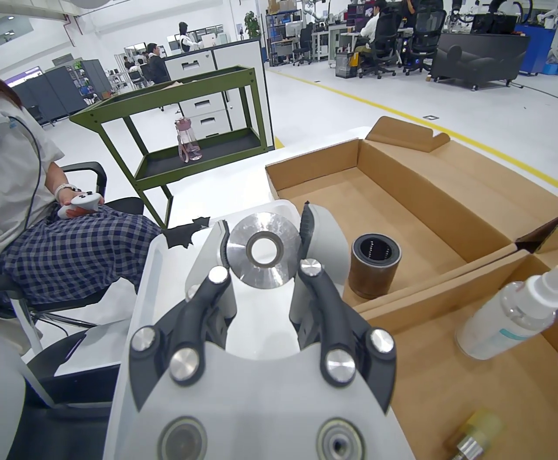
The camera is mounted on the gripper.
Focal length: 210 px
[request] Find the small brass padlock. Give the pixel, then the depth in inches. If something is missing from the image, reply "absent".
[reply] absent
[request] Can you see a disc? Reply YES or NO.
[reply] YES.
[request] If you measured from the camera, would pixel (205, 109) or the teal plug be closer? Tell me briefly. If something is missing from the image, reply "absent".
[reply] absent
